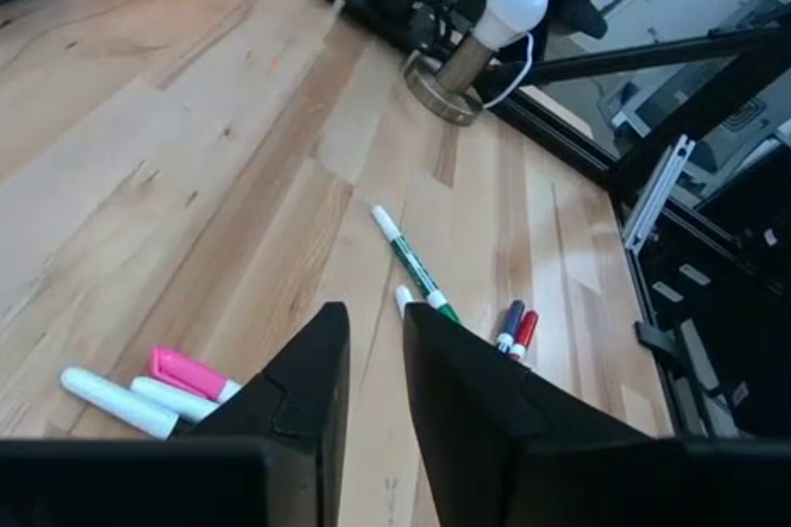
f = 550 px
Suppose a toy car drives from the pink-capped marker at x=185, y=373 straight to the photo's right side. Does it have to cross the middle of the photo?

yes

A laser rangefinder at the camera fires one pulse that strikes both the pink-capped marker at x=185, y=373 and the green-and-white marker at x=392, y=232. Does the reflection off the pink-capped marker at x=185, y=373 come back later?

no

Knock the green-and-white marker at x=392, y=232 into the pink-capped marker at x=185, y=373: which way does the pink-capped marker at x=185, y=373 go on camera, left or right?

left

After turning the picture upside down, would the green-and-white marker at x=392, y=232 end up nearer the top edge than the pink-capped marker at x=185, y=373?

no

